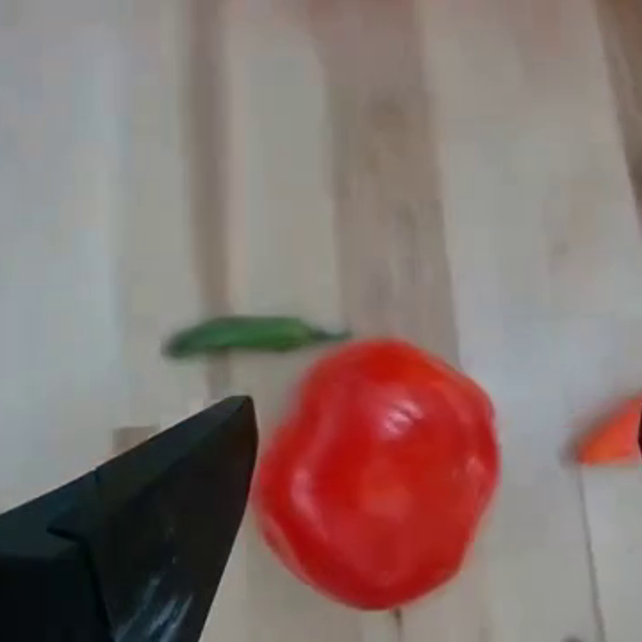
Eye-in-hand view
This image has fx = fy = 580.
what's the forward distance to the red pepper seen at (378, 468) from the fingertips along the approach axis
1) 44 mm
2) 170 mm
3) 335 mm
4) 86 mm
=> 1)
